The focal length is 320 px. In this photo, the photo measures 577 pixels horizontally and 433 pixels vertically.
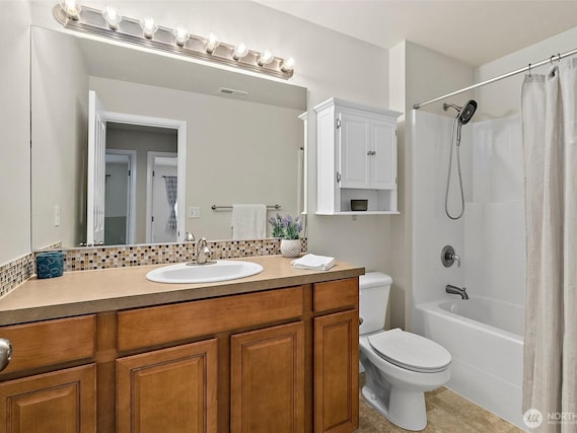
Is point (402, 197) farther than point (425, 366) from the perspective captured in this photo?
Yes

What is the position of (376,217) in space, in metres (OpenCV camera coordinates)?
(0.69, 0.01, 2.48)

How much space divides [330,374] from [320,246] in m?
0.88

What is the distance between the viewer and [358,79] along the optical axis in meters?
2.38

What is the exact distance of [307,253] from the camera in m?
2.15

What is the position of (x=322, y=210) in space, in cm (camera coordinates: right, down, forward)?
(24, -4, 215)

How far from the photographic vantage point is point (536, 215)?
1515mm

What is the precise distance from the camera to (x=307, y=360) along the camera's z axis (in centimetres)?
149

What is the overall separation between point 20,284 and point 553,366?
7.50 ft

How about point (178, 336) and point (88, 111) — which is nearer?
point (178, 336)

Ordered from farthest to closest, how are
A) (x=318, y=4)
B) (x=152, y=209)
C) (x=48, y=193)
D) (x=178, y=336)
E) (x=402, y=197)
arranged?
(x=402, y=197), (x=318, y=4), (x=152, y=209), (x=48, y=193), (x=178, y=336)

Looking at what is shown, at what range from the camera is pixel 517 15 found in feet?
6.98

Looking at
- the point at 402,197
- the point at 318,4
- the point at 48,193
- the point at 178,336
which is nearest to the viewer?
the point at 178,336

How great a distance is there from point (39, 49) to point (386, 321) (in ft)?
8.82

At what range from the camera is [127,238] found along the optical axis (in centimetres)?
163

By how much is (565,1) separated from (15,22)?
296cm

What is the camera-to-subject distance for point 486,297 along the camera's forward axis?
2674 millimetres

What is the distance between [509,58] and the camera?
8.71 ft

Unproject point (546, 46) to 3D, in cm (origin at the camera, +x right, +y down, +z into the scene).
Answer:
(199, -132, 242)

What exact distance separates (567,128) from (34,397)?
7.51ft

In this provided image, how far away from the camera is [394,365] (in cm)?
170

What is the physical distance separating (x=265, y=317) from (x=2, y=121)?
1205 mm
